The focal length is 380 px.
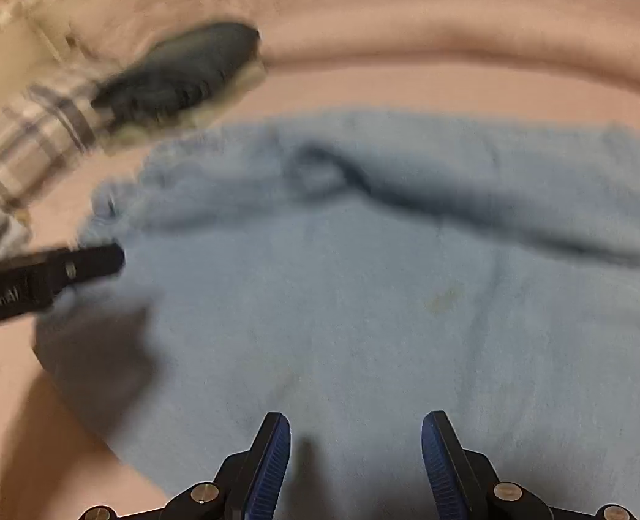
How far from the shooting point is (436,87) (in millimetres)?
356

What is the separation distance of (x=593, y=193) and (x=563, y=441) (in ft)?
0.48

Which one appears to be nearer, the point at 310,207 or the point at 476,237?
the point at 476,237

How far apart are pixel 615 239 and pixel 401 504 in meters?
0.16

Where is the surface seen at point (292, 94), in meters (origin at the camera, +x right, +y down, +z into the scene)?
(-0.038, -0.207, 0.442)

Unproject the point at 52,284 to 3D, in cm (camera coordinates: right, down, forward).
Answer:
(-11.6, 0.5, 13.4)

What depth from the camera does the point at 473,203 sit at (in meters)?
0.18

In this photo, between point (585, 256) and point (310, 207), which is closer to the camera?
point (585, 256)

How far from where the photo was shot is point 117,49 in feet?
2.21

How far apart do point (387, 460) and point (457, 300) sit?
7.5 centimetres

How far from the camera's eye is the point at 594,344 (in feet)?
0.39

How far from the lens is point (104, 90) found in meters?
0.45

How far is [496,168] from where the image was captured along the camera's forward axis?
8.07 inches

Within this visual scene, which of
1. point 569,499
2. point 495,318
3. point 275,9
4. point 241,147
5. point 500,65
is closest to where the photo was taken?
point 569,499

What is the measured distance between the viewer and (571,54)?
33.2 cm

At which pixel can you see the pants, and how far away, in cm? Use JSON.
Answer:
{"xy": [422, 302], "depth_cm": 15.9}

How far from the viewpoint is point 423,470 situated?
10.8 cm

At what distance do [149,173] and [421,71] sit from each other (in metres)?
0.32
